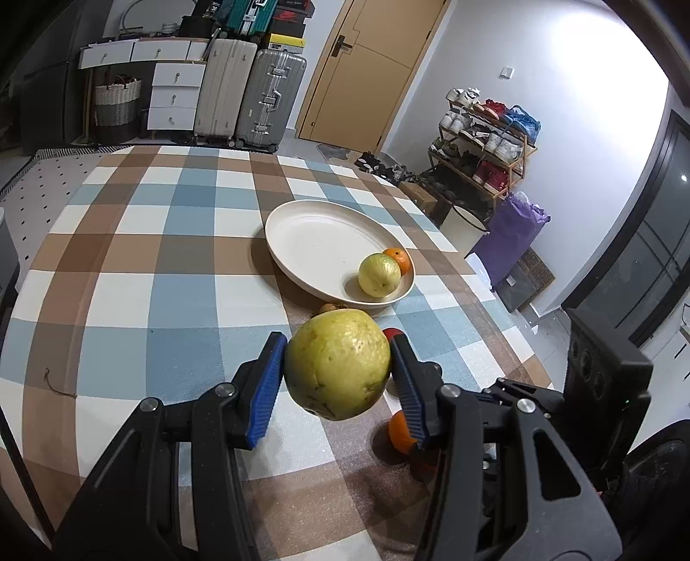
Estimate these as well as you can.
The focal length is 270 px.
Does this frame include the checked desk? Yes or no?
yes

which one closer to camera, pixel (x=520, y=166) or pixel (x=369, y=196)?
In the comparison between pixel (x=520, y=166) and pixel (x=369, y=196), the closer to the camera is pixel (x=369, y=196).

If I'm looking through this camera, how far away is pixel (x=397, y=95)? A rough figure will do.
Pixel (x=397, y=95) sits 240 cm from the camera.

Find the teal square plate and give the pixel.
This image doesn't seem to have a teal square plate in it.

